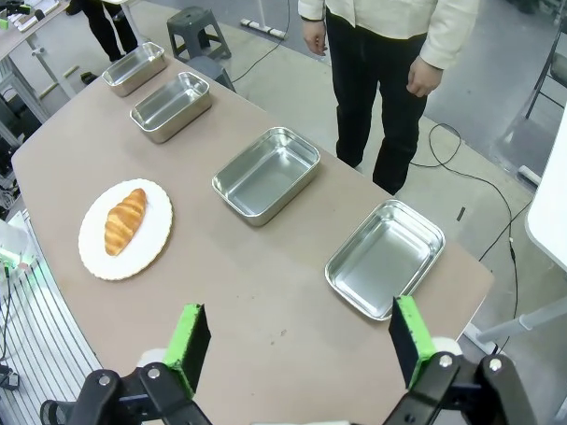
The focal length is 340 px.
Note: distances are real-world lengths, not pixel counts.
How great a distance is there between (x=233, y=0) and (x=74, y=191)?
9.562 feet

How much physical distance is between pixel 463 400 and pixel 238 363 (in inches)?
18.28

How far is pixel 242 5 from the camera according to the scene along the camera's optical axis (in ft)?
8.996

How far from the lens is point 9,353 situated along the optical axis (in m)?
0.649

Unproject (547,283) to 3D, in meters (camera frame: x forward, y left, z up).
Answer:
(1.257, -1.287, -0.341)

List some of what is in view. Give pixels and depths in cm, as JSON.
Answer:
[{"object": "bread", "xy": [125, 219], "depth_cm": 60.2}]

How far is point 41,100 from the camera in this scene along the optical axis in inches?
96.59

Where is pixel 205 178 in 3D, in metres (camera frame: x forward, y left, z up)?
(0.676, 0.160, 0.069)

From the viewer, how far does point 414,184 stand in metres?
1.624

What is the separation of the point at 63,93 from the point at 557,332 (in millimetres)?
3850

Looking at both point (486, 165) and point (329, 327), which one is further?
point (486, 165)

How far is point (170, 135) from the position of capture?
73.7cm

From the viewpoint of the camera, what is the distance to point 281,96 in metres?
2.049

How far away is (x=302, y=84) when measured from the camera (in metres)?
2.082

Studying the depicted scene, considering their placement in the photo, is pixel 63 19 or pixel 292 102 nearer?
pixel 292 102

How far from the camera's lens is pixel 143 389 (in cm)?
8.8

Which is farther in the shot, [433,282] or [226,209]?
[226,209]

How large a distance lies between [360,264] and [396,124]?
74.9cm
